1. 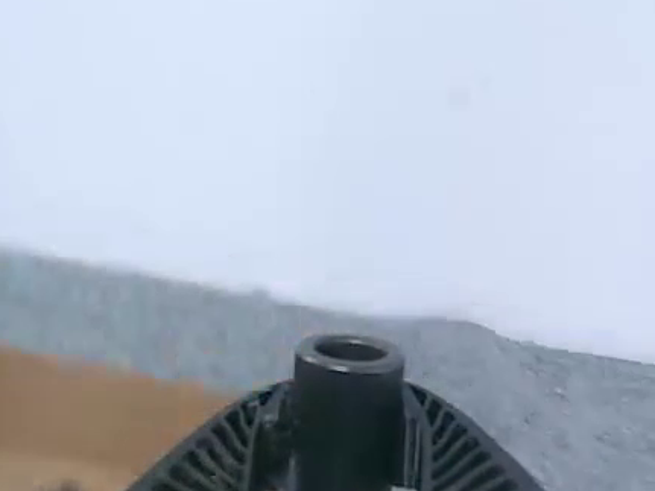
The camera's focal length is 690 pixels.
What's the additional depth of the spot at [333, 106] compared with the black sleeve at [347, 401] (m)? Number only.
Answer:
0.322
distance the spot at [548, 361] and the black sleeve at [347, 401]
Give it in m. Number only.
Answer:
0.408
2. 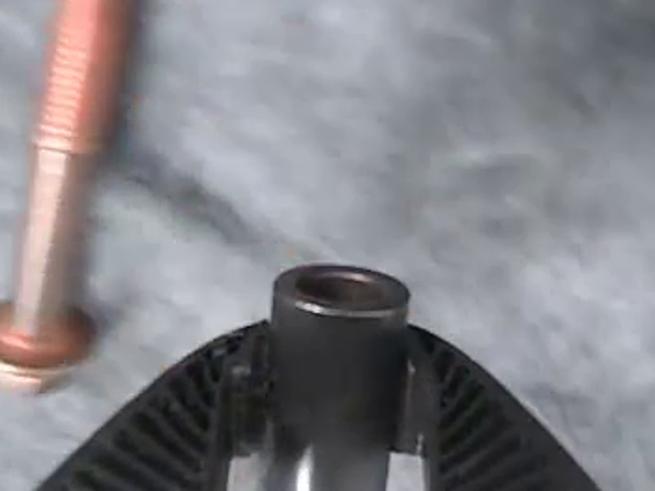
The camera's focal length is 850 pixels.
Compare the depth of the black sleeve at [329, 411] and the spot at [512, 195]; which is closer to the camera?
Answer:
black sleeve at [329, 411]
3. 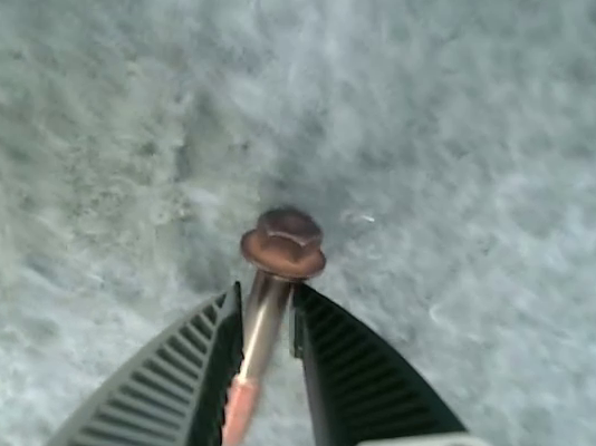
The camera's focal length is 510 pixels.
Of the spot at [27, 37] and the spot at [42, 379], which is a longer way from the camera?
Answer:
spot at [42, 379]
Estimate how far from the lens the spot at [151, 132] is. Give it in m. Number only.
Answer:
0.112
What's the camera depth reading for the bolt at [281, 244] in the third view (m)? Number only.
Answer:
0.111
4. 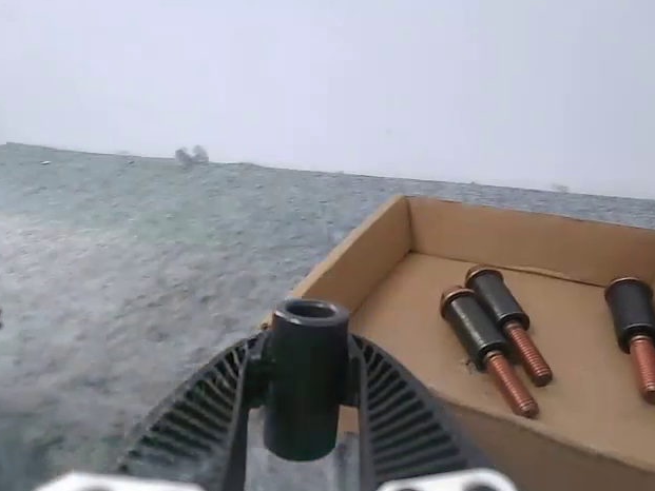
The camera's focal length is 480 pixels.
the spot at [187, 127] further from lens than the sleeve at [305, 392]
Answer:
Yep
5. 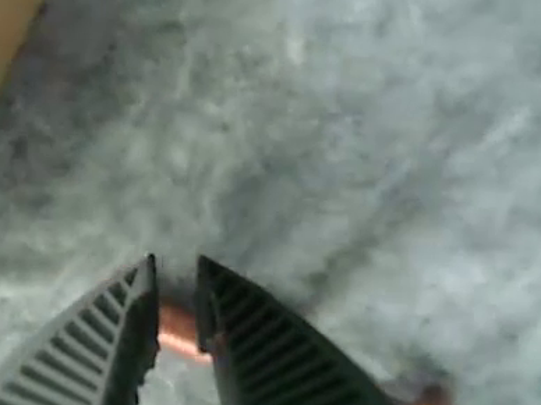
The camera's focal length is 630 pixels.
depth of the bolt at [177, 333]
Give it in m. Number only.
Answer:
0.127
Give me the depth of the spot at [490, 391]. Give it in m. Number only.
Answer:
0.135
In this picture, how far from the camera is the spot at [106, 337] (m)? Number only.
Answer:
0.101
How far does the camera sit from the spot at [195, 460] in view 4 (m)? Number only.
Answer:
0.079
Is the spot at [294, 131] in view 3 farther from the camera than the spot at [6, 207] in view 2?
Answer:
Nope
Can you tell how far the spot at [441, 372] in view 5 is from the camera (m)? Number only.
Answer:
0.134
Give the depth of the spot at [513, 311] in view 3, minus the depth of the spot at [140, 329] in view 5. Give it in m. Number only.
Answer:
0.023
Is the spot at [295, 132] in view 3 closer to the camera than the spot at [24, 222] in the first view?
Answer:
Yep
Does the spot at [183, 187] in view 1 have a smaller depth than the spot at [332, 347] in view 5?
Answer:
Nope
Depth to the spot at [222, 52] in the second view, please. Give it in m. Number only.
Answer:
0.129
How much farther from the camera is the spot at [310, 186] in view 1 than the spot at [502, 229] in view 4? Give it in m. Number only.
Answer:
0.168
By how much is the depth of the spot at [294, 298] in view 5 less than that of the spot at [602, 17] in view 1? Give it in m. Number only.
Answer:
0.266
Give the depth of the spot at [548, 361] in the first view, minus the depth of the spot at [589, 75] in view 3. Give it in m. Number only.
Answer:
0.377
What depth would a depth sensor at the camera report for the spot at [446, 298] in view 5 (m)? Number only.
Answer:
0.129
